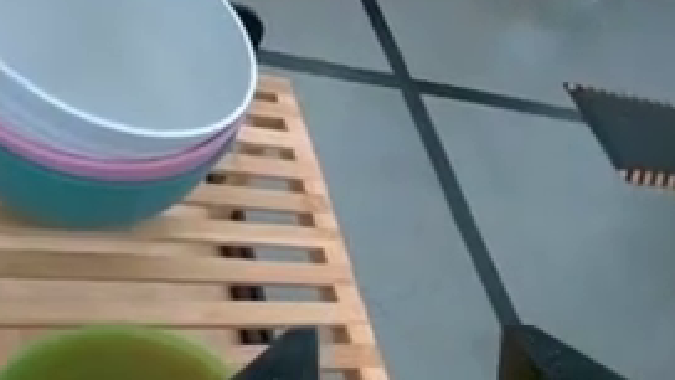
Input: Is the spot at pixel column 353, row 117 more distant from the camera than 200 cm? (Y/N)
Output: Y
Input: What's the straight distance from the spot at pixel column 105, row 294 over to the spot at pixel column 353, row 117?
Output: 201 cm
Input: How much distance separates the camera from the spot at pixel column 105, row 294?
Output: 40 cm
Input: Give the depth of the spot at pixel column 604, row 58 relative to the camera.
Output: 338 cm
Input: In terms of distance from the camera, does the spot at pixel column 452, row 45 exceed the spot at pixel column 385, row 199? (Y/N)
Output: Y
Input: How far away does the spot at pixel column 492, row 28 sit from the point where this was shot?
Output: 314 cm
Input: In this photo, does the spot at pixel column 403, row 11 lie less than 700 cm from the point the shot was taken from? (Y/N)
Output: Y
